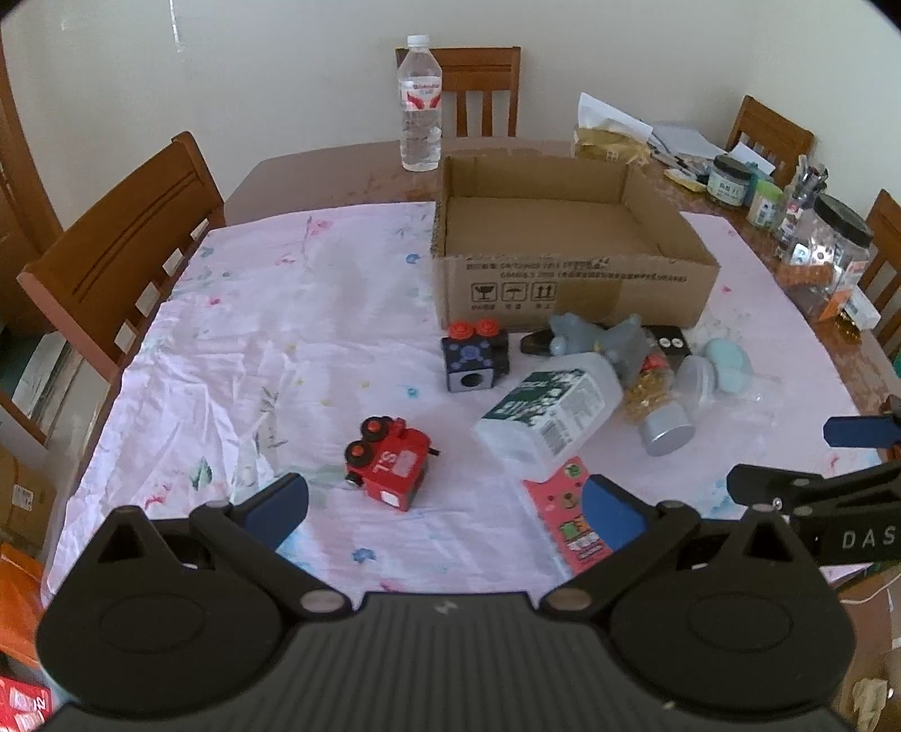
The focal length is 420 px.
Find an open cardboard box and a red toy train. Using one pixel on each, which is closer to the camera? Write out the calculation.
Open cardboard box: at (568, 281), depth: about 31.1 cm
Red toy train: at (387, 471), depth: about 24.2 cm
Depths: 24.2 < 31.1
Answer: red toy train
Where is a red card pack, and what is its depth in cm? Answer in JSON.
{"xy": [565, 520], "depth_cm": 23.7}
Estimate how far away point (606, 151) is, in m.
0.561
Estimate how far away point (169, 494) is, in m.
0.254
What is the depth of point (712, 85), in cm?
102.8
